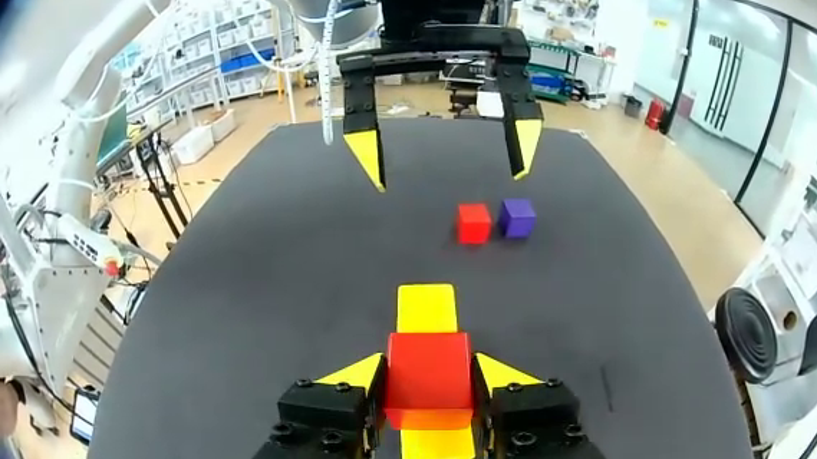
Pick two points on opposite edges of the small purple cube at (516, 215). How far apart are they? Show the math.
Real size ≈ 4.1 cm
Edge pixels: (516, 200), (516, 237)
Apparent size = 237 − 200 = 37 px
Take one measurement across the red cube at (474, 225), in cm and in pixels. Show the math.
Real size ≈ 4.2 cm
Edge pixels: (474, 204), (474, 244)
Apparent size = 244 − 204 = 40 px
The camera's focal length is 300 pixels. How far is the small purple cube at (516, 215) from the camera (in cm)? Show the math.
Depth = focal length × real size ÷ apparent size = 300 × 4.1 ÷ 37 = 33.2 cm
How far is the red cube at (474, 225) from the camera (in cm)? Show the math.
Depth = focal length × real size ÷ apparent size = 300 × 4.2 ÷ 40 = 31.5 cm
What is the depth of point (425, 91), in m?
3.161
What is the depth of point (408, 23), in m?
0.165
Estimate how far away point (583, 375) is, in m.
0.212
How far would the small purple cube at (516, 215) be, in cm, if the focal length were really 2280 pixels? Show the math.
Depth = focal length × real size ÷ apparent size = 2280 × 4.1 ÷ 37 = 252.6 cm
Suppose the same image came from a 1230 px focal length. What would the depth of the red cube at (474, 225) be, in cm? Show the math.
Depth = focal length × real size ÷ apparent size = 1230 × 4.2 ÷ 40 = 129.2 cm
